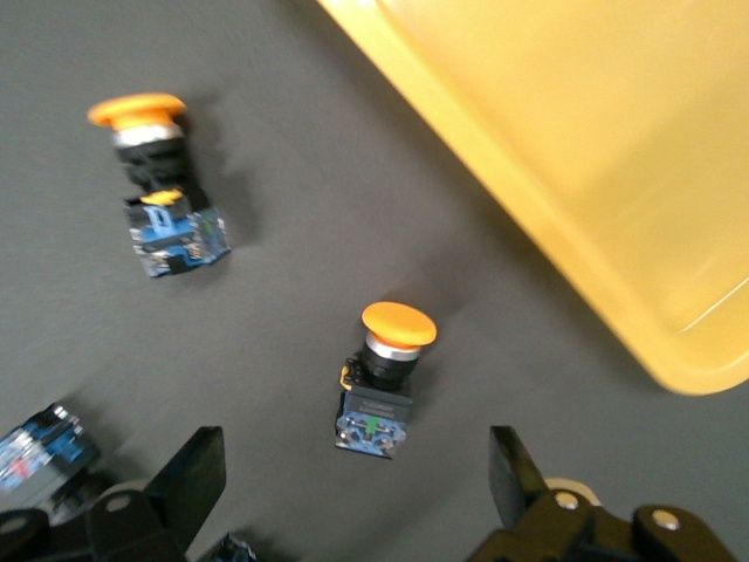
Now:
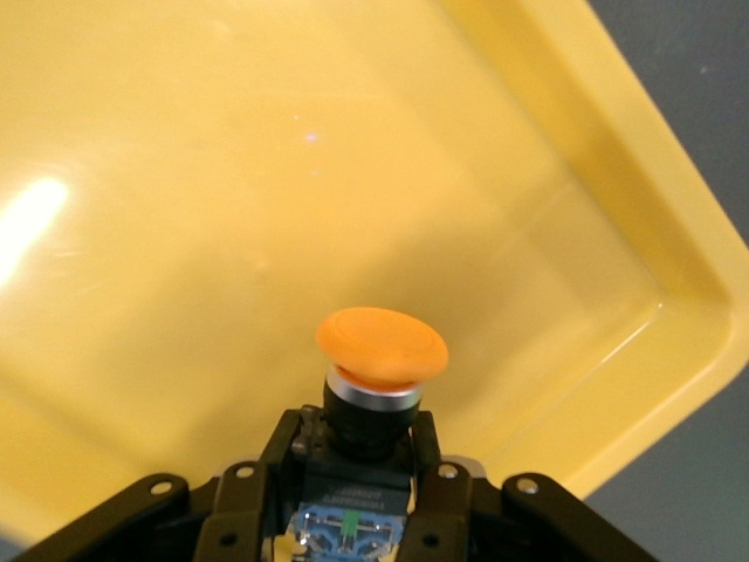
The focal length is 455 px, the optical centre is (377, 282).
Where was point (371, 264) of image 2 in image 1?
out of view
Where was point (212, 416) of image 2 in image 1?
[617, 141]
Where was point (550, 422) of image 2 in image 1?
out of view
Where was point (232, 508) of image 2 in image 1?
on the gripper
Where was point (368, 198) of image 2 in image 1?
out of view
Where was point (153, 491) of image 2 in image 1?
on the gripper
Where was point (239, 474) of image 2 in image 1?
on the gripper
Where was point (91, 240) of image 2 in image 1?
out of view
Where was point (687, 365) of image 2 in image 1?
out of view
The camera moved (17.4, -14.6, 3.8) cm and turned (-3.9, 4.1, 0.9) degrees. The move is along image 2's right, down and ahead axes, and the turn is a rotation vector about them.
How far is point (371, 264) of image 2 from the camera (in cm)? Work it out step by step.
Match in image 1: out of view, so can't triangulate
Depth ≈ 17.7 cm
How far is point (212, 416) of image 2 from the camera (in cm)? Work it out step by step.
Match in image 1: (617, 141)
Lens distortion: small
With the camera's turn undone = (617, 141) rotated by (3.9, -4.1, -0.9) degrees = (579, 108)
Disparity in x = 579 - 212 = 367 px
Pixels from centre = 579 - 377 = 202 px
Depth = (focal length * move right - pixels from centre * move ahead) / disparity = (455 * 17.4 - 202 * 3.8) / 367 = (7917 - 767.6) / 367 = 7149.4 / 367 = 19.5 cm
